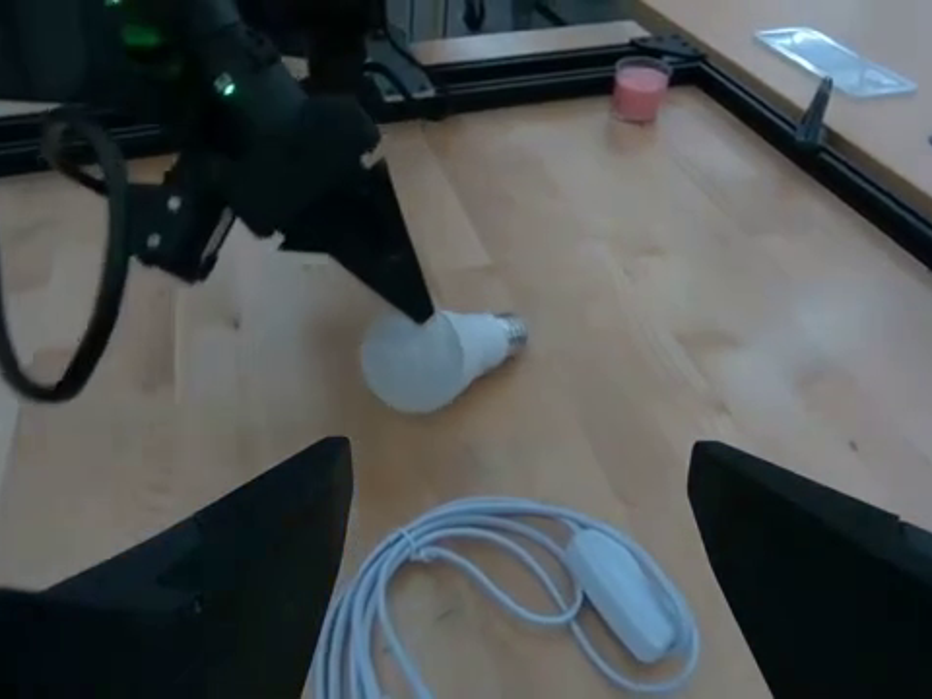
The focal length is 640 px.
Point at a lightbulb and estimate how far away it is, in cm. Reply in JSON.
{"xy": [424, 360], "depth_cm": 32.6}
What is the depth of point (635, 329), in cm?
40.0
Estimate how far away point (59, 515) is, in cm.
30.7
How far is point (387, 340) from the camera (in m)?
0.33
